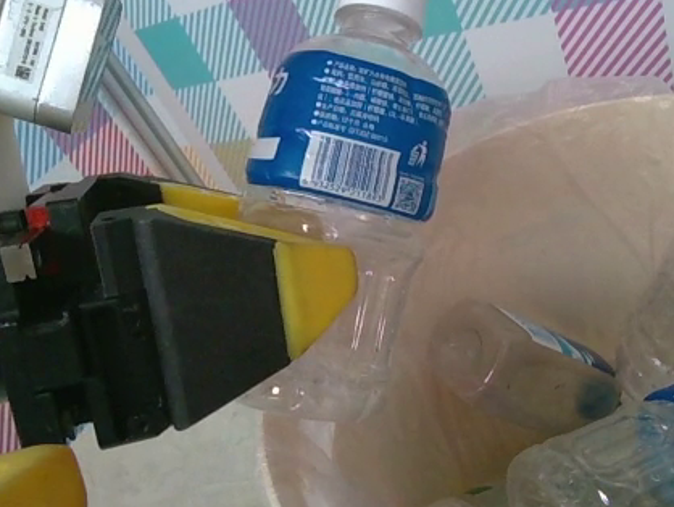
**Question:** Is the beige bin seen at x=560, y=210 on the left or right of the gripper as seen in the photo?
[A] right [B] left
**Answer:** [A] right

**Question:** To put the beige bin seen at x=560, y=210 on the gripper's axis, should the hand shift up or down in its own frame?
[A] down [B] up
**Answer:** [A] down

